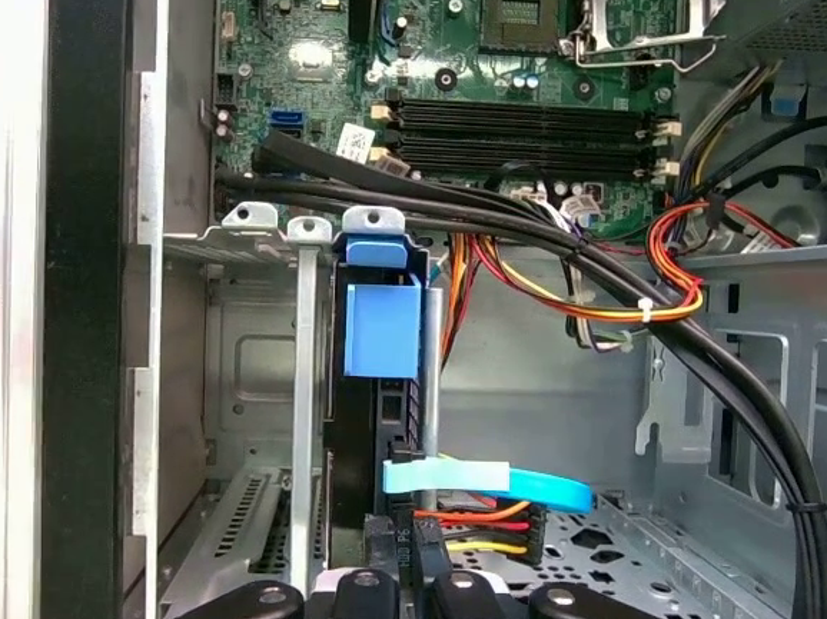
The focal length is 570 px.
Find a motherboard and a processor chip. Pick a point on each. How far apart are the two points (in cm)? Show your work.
Motherboard: at (434, 72), depth ≈ 29.7 cm
Processor chip: at (520, 3), depth ≈ 29.7 cm
Difference in the image plane ≈ 5.9 cm
Depth difference = 29.7 − 29.7 = 0.0 cm
Total distance = √(difference in the image plane² + depth difference²) = √(5.9² + 0.0²) = 5.9 cm
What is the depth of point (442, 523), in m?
0.17
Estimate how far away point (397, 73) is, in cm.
29.6
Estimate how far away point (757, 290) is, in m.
0.24
